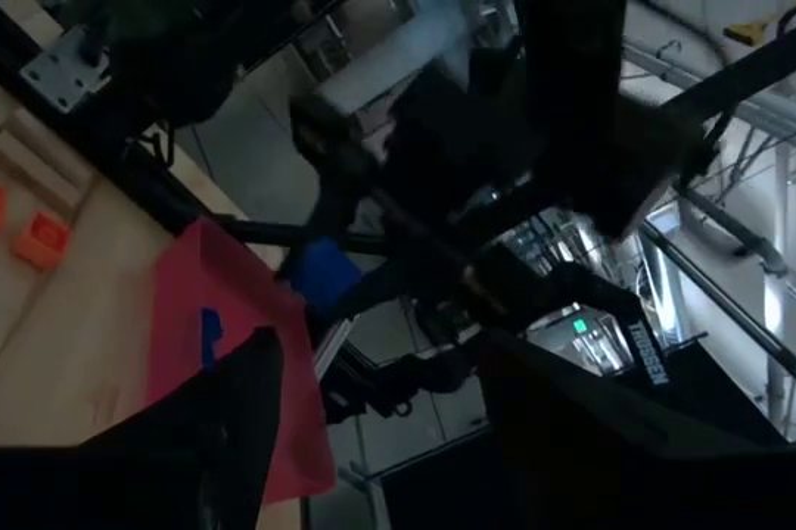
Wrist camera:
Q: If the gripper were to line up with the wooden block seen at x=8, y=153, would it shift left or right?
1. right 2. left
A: 2.
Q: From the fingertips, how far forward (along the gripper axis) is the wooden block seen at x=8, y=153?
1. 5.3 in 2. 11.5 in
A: 2.
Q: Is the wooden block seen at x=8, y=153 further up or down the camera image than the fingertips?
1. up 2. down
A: 1.
